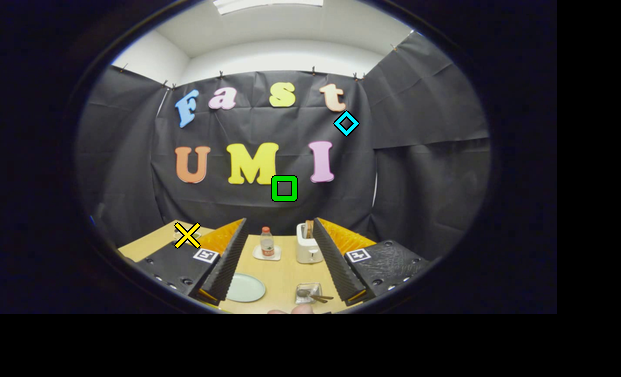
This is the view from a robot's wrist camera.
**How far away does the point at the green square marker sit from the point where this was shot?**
89.5 cm

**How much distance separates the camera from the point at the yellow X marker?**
56.6 cm

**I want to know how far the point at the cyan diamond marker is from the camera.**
88.9 cm

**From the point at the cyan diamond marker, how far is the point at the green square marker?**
66.8 cm

